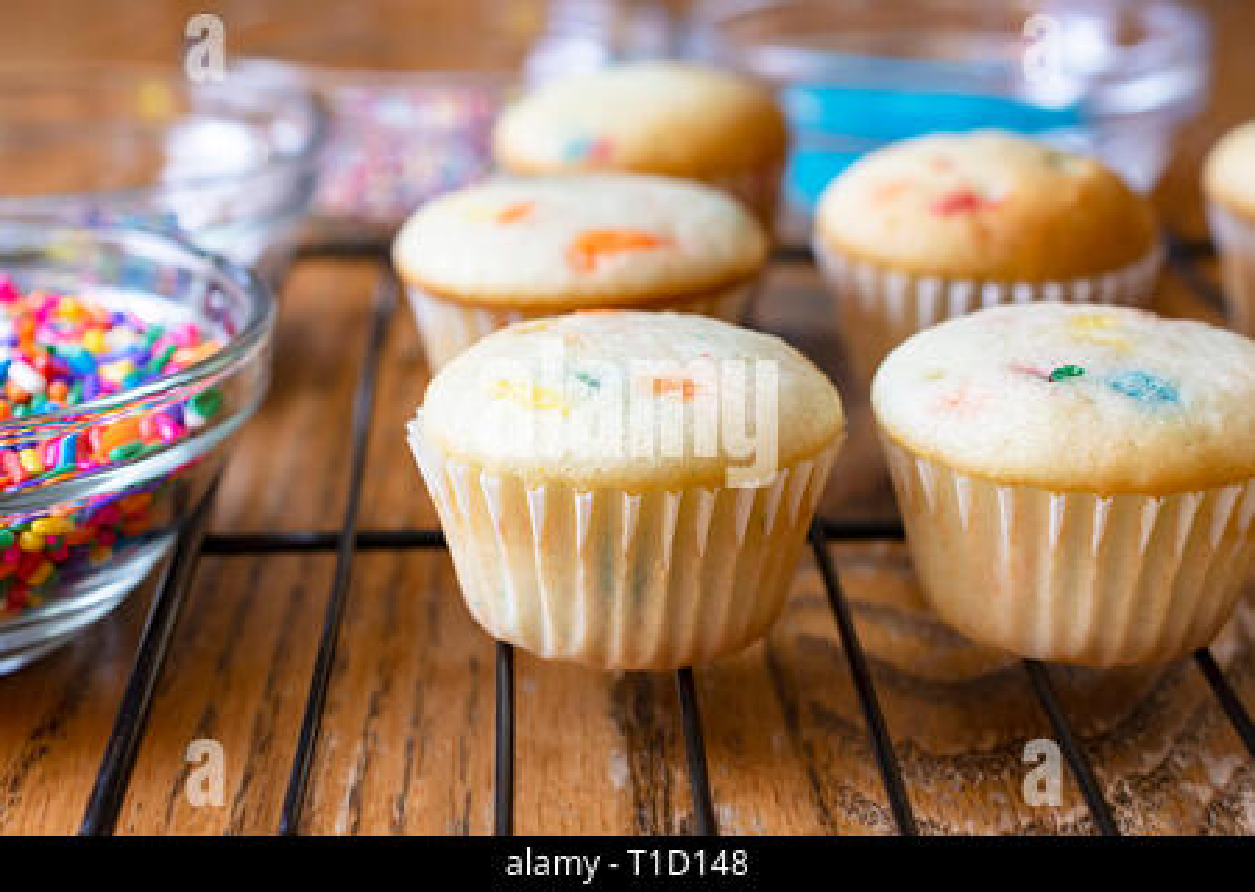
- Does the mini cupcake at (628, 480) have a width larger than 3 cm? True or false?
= true
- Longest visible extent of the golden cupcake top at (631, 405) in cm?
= 4.7
